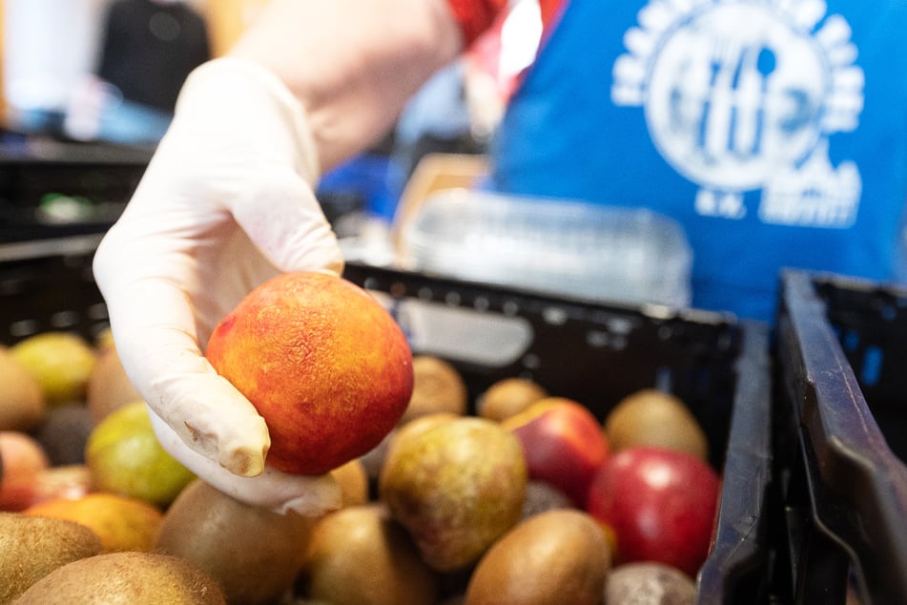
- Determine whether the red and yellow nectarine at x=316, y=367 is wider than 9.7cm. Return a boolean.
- false
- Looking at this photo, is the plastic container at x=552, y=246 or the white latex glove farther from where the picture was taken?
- the plastic container
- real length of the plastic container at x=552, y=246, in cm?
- 20.7cm
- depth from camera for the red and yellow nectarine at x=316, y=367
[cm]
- 35.5cm
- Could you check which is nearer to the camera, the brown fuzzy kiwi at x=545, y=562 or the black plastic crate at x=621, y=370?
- the brown fuzzy kiwi
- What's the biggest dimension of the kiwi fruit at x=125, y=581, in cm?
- 6.0cm
